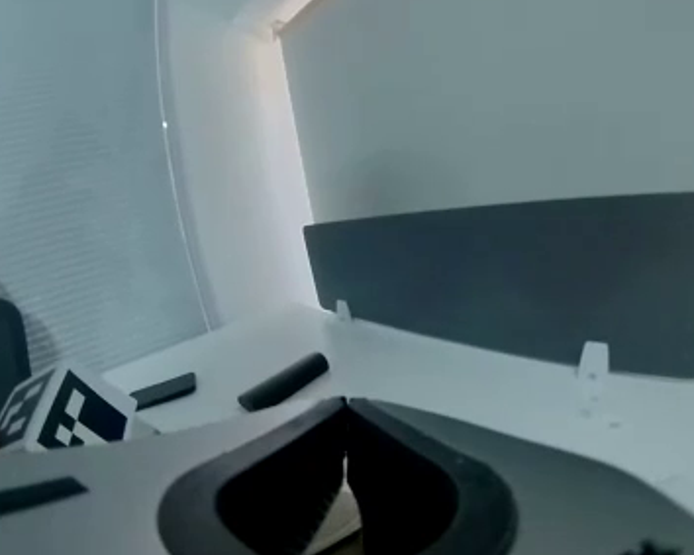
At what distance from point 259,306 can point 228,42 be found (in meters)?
0.937

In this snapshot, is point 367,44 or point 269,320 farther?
point 269,320

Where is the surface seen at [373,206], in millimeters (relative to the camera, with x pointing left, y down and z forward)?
(-74, -196, 801)

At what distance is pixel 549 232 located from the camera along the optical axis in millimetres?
344

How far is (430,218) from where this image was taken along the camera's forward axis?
18.84 inches

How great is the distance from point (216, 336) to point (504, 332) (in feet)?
2.391

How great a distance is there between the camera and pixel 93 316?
672mm

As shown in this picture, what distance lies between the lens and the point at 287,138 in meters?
0.970

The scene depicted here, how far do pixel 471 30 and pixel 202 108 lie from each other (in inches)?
31.41

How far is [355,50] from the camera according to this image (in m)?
0.668

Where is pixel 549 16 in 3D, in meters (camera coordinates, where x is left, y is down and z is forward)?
(-0.377, -0.470, 0.352)

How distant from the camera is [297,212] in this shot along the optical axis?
40.52 inches

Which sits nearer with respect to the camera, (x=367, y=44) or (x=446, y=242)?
(x=446, y=242)

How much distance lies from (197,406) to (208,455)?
0.526 m

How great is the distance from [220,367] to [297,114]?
821 mm

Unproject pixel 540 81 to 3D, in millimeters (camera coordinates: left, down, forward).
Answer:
(-363, -358, 418)

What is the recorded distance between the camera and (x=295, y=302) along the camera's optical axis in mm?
960

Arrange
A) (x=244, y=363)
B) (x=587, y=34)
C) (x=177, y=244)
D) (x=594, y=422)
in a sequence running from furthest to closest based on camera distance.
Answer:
(x=177, y=244) > (x=244, y=363) > (x=587, y=34) > (x=594, y=422)

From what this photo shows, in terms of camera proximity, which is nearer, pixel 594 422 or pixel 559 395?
pixel 594 422

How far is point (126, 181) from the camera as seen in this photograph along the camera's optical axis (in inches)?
27.32

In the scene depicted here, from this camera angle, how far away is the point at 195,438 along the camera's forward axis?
0.073 metres

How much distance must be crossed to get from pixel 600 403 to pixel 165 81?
124.0 centimetres

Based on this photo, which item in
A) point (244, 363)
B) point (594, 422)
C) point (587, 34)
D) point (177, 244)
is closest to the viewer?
point (594, 422)
